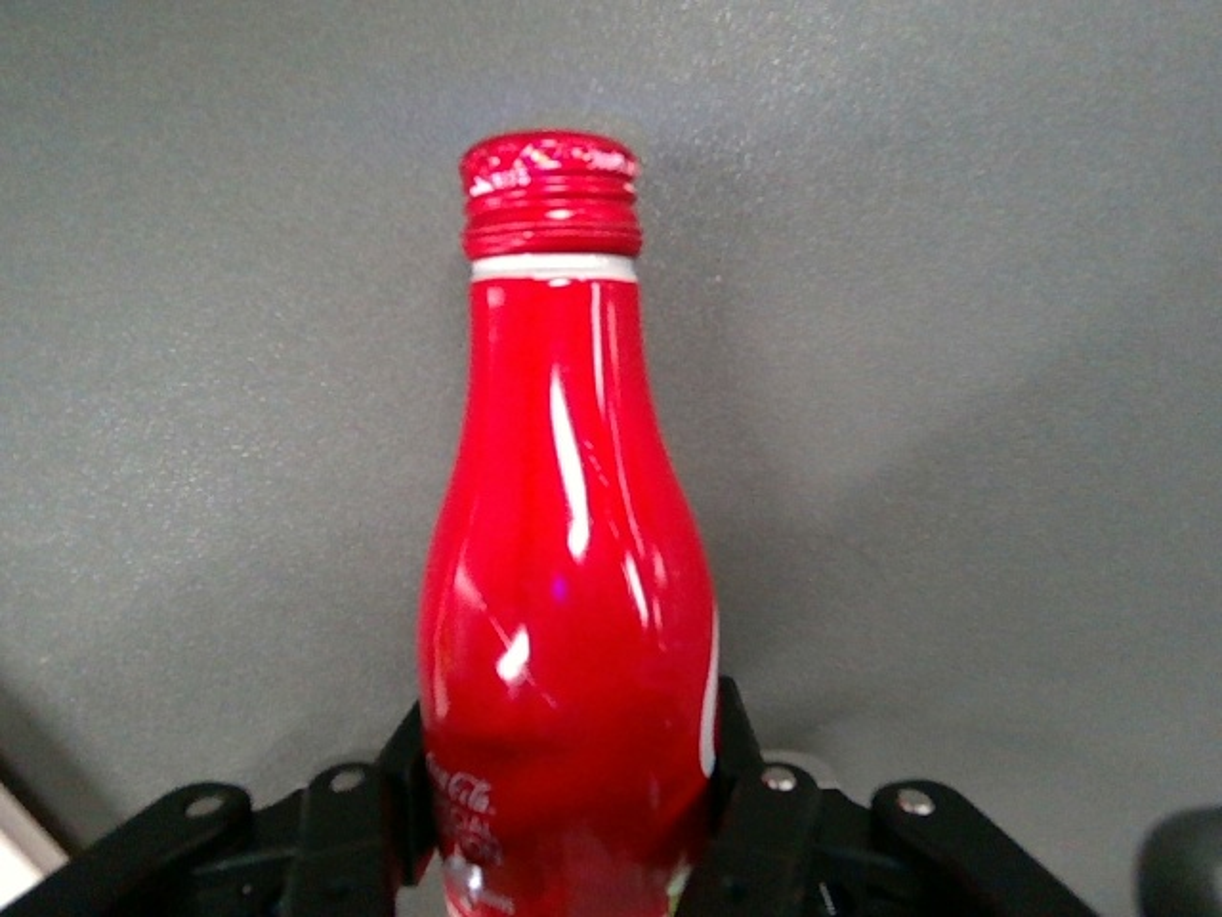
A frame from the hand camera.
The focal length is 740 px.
the red cap @ x=550, y=170 - width ... 1.7 centimeters
length estimate for the red cap @ x=550, y=170 ... 2.4 centimeters
the red cap @ x=550, y=170 or the grey counter @ x=993, y=344 farther away ... the grey counter
the red cap @ x=550, y=170 / the bottle @ x=568, y=631 distance ... 6.3 centimeters
